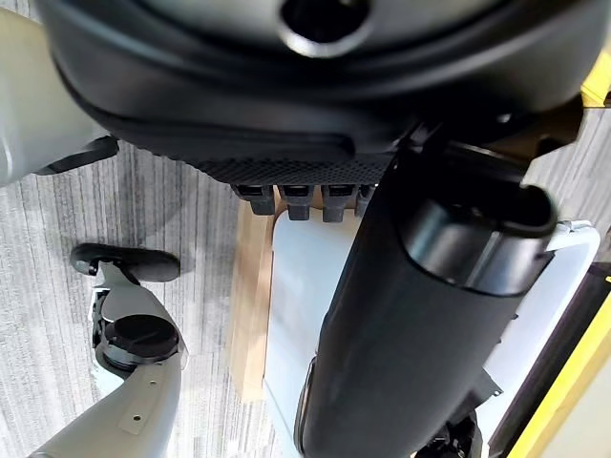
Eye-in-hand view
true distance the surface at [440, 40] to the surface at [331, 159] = 0.03 m
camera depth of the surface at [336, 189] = 0.13 m
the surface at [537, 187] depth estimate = 0.06 m
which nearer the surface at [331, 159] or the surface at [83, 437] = the surface at [331, 159]
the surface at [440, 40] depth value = 0.04 m
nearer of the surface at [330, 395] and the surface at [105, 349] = the surface at [330, 395]
